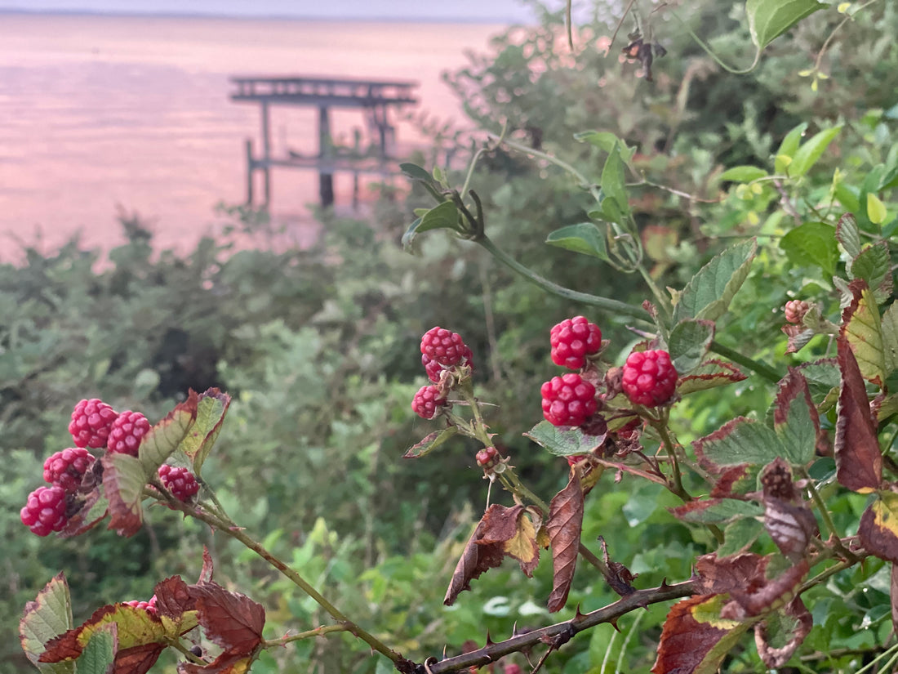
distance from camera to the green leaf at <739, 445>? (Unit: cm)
27.8 centimeters
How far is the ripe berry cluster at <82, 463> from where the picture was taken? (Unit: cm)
29.7 centimeters
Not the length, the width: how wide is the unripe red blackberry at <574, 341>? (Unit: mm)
11 millimeters
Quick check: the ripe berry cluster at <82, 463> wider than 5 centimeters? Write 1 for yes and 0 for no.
0
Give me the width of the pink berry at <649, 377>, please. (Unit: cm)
1.3 centimeters
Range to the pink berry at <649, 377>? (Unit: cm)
26.3 centimeters
